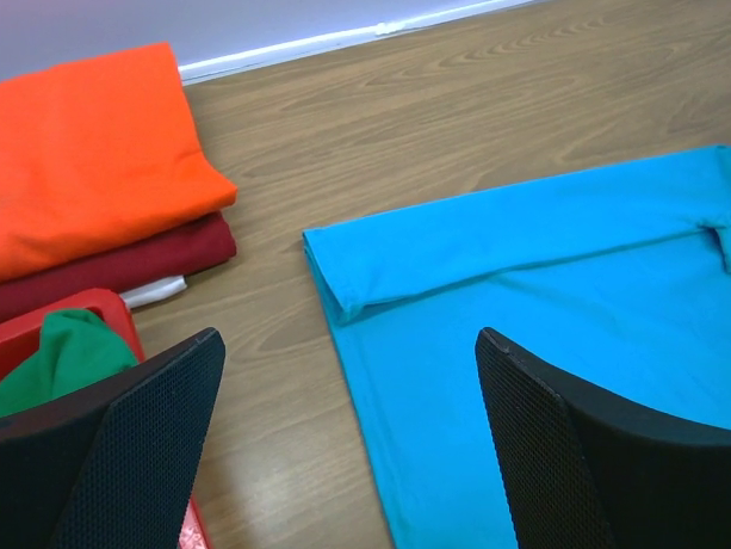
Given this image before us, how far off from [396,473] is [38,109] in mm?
406

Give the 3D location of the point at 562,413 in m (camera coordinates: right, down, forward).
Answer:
(0.036, 0.025, 0.085)

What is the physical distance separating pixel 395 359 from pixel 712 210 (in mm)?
344

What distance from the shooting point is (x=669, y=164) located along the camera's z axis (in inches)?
18.52

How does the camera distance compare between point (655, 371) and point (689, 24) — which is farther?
point (689, 24)

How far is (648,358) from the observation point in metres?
0.37

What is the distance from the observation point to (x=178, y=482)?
11.4 centimetres

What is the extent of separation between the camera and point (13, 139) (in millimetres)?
369

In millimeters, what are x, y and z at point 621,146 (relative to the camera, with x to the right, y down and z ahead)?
(270, -135, 488)

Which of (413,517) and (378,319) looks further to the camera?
(378,319)

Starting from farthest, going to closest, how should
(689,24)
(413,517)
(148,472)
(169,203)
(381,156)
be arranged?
(689,24) → (381,156) → (169,203) → (413,517) → (148,472)

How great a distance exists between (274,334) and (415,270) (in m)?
0.13

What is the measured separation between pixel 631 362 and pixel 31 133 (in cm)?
51.6

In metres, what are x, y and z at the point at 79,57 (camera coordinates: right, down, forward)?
(-0.286, -0.216, 0.464)

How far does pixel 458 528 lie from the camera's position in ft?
1.02

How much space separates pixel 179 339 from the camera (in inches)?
14.39

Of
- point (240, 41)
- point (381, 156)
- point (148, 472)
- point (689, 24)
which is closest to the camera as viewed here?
point (148, 472)

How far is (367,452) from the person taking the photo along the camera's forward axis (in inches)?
13.08

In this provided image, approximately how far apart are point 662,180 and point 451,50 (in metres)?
0.27

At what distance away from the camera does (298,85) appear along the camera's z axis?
0.51 metres

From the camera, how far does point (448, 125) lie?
488 millimetres

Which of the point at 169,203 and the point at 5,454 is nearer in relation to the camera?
the point at 5,454

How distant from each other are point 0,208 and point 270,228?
0.20 meters
